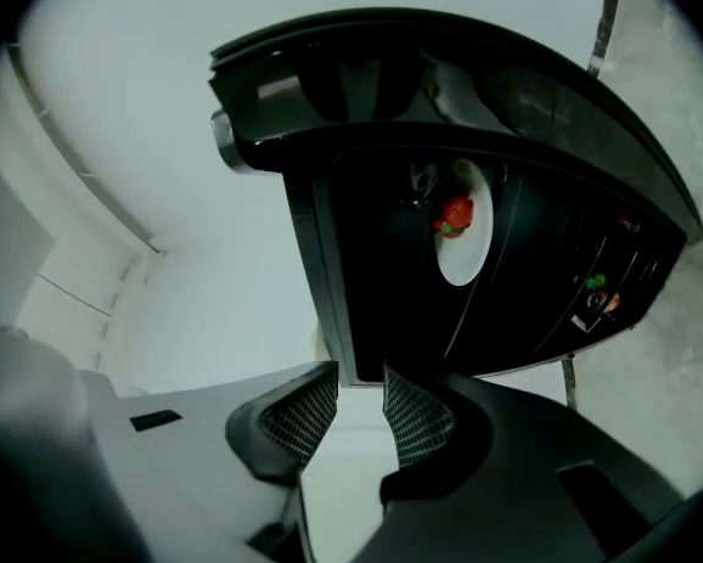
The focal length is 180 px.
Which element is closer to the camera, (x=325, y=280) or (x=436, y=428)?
(x=436, y=428)

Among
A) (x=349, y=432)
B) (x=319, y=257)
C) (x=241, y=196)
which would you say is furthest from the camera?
(x=241, y=196)

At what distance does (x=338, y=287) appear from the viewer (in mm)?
165

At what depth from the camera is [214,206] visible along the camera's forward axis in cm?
83.9

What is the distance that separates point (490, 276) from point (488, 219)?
374 millimetres

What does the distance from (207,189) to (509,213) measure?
1.218m

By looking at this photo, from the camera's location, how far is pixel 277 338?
0.753m

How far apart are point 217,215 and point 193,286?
450mm

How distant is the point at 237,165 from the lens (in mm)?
76

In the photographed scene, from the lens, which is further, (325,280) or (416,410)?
(325,280)

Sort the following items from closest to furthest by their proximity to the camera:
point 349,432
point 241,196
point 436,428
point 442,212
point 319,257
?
point 436,428 → point 319,257 → point 442,212 → point 349,432 → point 241,196

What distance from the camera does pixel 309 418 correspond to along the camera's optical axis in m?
0.078

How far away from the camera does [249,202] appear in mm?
832

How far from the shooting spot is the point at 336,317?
192 mm

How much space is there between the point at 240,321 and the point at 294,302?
11.64 inches

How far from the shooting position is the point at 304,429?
2.95 inches

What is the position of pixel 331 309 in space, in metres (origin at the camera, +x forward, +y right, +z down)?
(0.183, -0.020, 0.028)

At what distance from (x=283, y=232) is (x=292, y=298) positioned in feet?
1.344

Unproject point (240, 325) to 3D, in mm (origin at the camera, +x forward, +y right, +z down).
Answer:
(799, -530, 212)

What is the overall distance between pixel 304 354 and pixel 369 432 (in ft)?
1.256

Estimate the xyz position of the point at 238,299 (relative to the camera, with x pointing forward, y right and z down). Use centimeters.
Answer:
(85.7, -57.0, 9.7)

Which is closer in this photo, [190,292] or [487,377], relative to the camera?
[487,377]

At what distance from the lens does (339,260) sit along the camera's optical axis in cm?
14.8
